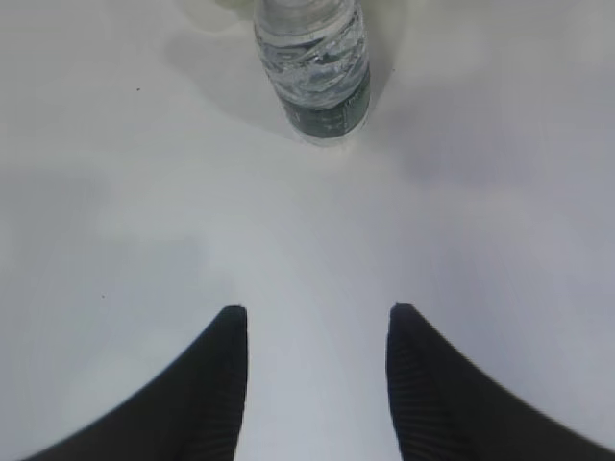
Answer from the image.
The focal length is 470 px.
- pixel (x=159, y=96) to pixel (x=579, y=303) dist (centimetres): 33
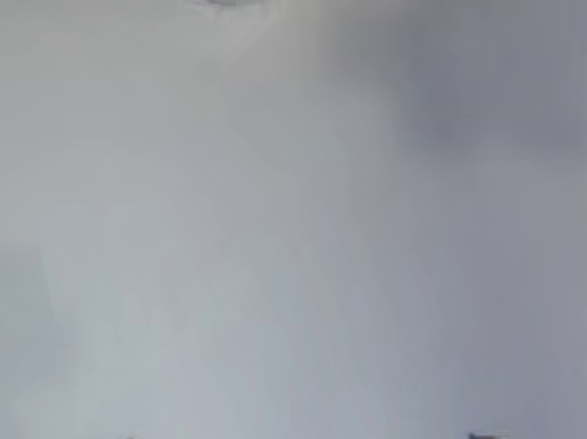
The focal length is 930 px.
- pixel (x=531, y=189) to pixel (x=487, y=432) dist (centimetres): 8
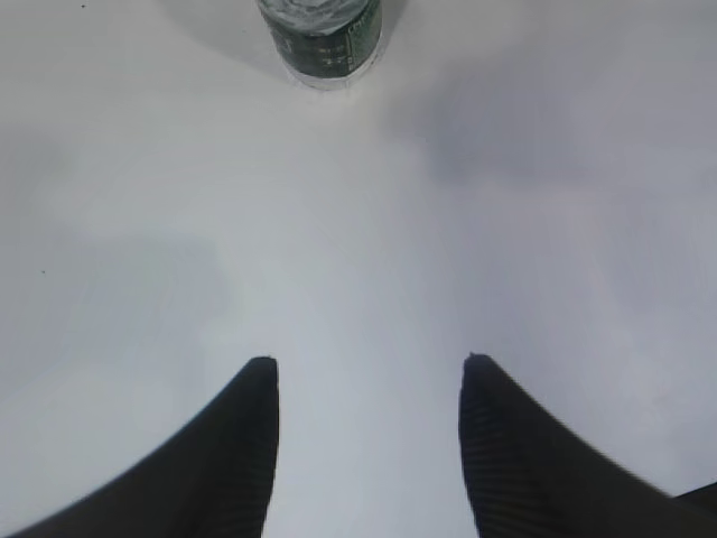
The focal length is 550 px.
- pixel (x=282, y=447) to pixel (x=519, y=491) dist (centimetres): 25
